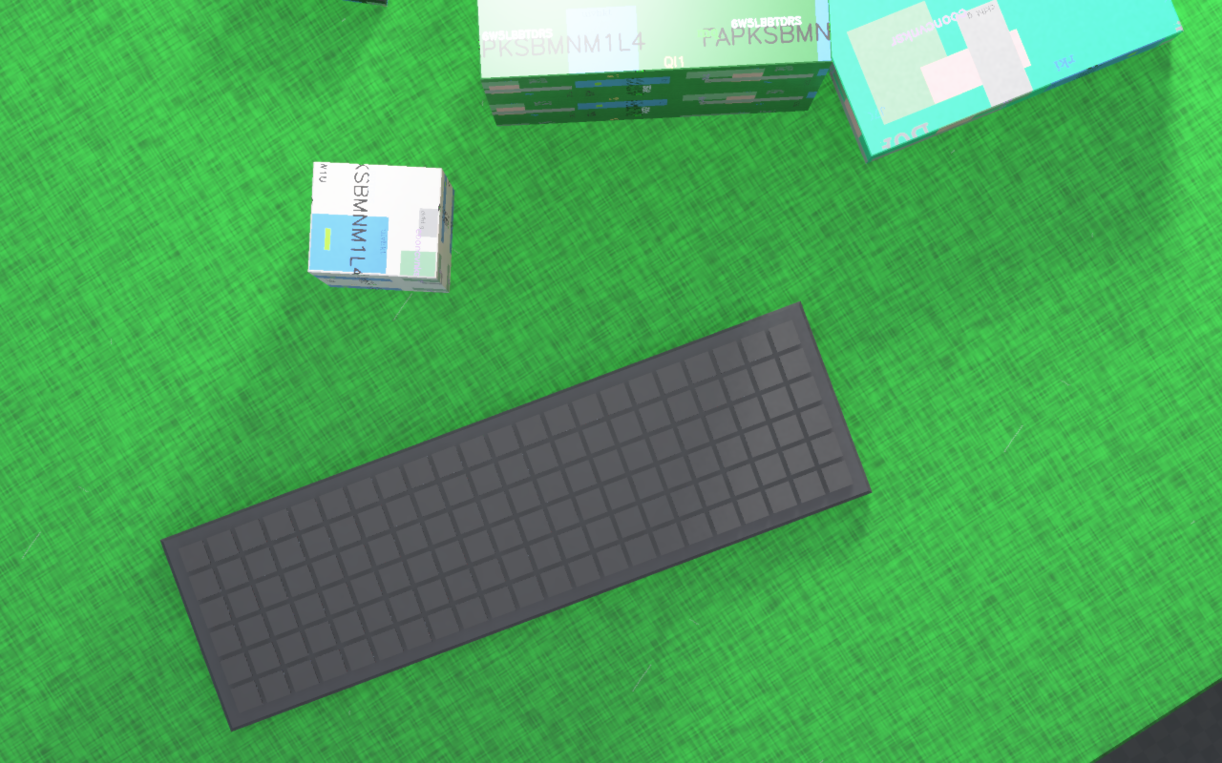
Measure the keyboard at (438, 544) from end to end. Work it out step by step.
Real size ≈ 43.3 cm
Edge pixels: (196, 635), (835, 397)
Size in pixels = sqrt((835 - 196)^2 + (635 - 397)^2) = 682 px
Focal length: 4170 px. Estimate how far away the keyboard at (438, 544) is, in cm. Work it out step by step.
Depth = focal length * real size / size in pixels = 4170 * 43.3 / 682 = 264.8 cm
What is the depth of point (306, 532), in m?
2.644
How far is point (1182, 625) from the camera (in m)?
2.655
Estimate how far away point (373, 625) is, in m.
2.640
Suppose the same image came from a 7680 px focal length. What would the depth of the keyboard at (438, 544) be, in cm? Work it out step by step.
Depth = focal length * real size / size in pixels = 7680 * 43.3 / 682 = 487.6 cm
